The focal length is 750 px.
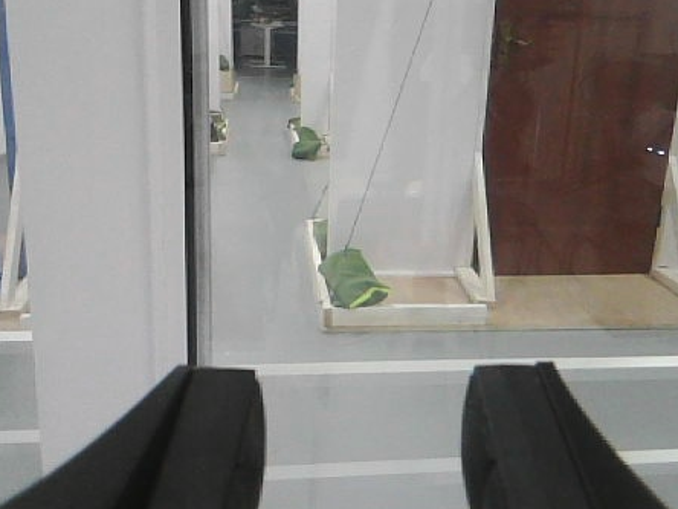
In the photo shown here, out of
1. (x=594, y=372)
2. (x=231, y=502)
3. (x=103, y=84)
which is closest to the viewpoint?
(x=231, y=502)

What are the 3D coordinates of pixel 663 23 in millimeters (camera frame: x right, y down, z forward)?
(169, -120, 384)

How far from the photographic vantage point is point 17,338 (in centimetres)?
46.0

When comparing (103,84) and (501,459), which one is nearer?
(501,459)

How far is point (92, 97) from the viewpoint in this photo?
0.362 m

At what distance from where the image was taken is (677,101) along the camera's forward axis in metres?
0.401

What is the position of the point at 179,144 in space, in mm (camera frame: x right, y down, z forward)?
(-83, -57, 393)

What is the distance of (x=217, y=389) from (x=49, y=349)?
0.328m

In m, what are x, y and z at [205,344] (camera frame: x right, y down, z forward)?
(-0.082, 0.055, 0.470)

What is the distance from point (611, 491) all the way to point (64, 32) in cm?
33.9

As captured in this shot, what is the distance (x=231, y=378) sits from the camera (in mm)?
109

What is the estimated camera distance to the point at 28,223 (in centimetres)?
40.8

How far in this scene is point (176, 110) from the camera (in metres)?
0.383

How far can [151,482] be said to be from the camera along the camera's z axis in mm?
89

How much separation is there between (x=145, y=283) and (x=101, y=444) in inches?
11.97

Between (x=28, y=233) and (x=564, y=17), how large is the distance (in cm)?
30.1

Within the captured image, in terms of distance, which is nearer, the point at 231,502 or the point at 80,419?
the point at 231,502

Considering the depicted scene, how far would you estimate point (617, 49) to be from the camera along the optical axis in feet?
1.276

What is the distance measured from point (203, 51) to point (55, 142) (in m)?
0.090

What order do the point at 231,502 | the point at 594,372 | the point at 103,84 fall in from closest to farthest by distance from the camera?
the point at 231,502 < the point at 103,84 < the point at 594,372

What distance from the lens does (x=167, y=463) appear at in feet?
0.302

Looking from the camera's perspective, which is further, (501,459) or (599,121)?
(599,121)

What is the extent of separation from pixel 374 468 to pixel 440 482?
0.040 metres
